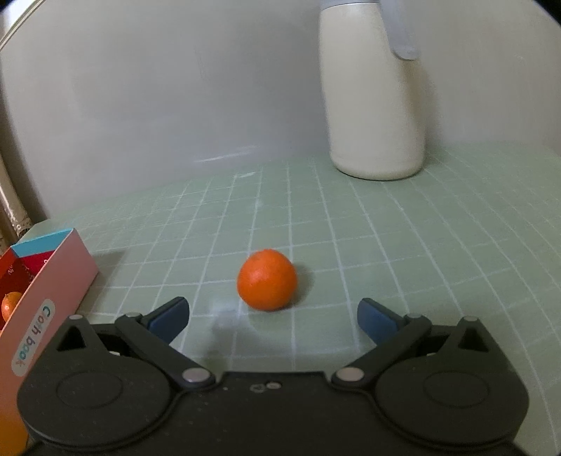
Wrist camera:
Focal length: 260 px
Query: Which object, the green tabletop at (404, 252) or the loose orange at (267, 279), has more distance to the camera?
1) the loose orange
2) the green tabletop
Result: 2
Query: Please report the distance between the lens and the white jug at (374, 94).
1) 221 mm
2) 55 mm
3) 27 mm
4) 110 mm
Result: 1
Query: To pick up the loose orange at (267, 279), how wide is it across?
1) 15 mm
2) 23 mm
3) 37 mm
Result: 3
